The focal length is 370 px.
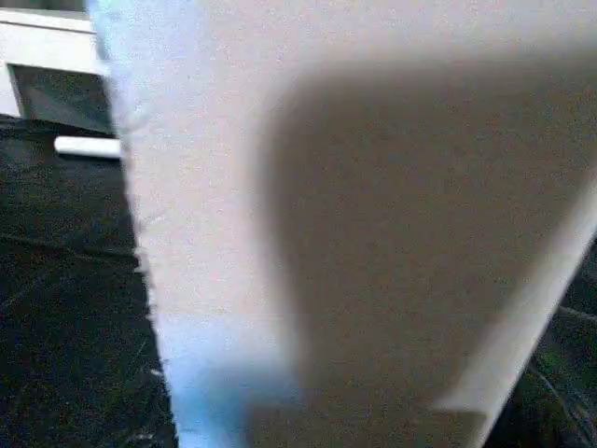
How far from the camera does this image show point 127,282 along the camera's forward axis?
0.315m

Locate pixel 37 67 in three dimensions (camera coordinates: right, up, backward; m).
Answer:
(-0.492, 0.301, -0.684)

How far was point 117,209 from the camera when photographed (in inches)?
16.63

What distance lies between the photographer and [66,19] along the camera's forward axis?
642mm

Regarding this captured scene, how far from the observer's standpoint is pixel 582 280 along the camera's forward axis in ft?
1.354

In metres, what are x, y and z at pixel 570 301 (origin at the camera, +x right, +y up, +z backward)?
(0.278, -0.077, -0.372)

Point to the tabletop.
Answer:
(354, 233)

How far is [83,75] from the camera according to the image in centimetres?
70.6

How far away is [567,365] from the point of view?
11.30 inches

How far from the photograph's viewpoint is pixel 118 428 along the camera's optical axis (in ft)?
0.655

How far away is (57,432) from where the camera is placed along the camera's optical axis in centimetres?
19.5
